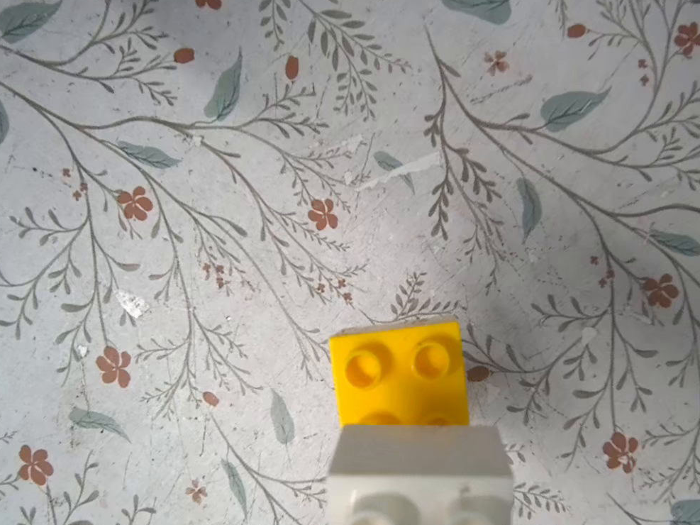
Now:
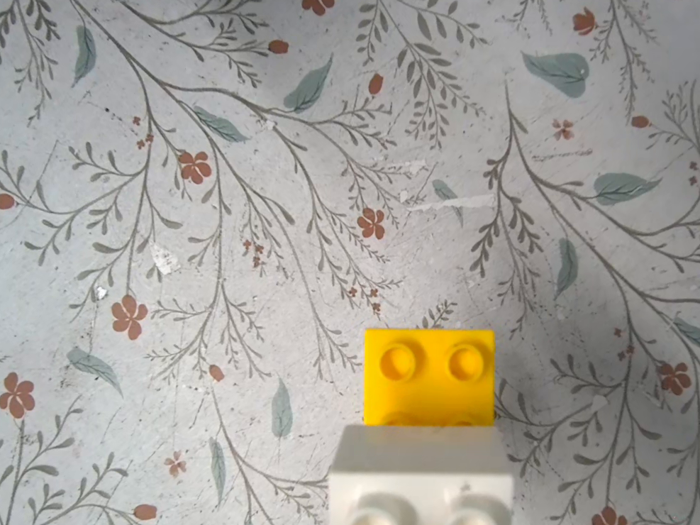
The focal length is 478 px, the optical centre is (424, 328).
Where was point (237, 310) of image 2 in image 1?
[215, 334]
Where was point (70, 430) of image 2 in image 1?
[92, 485]
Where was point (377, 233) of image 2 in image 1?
[331, 223]
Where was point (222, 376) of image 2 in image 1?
[217, 400]
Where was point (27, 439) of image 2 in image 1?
[56, 502]
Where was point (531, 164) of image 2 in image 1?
[471, 109]
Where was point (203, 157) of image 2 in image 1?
[140, 191]
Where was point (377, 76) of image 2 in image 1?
[292, 58]
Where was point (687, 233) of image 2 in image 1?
[648, 138]
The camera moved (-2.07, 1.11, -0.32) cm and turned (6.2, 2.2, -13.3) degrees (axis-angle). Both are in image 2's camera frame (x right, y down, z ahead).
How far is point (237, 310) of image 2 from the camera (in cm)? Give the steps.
Same point in image 1: (215, 334)
Lens distortion: small
Without the rotation = (215, 334) rotated by (-6.2, -2.2, 13.3) degrees = (191, 335)
Parallax in x = 191 - 237 = -46 px
Pixels from centre = 191 - 424 = -233 px
Depth = (focal length * move right - pixels from centre * move ahead) / parallax = (478 * (-2.07) - (-233) * (-0.32)) / (-46) = (-989.46 - 74.56) / (-46) = -1064.02 / (-46) = 23.1 cm
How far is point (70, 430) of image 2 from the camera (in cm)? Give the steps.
Same point in image 1: (92, 485)
Lens distortion: small, but non-square pixels can throw off triangulation
Depth by eye: about 22.8 cm
